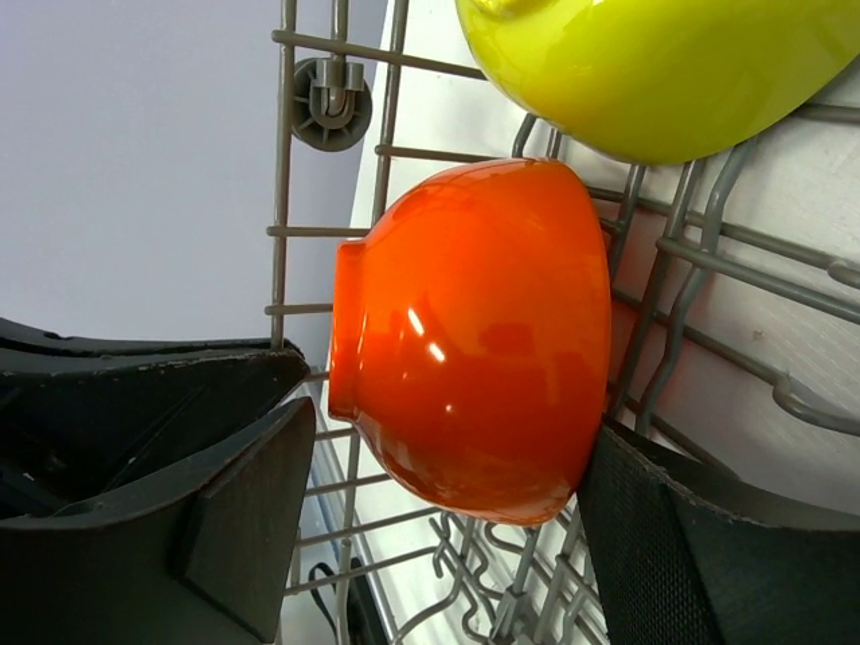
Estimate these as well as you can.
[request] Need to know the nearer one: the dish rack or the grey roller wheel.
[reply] grey roller wheel
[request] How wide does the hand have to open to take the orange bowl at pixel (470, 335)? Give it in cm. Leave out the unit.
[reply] 6.0
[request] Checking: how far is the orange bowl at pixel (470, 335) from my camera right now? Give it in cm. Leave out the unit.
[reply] 10.6
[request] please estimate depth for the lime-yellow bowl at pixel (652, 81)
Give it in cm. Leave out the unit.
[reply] 9.8
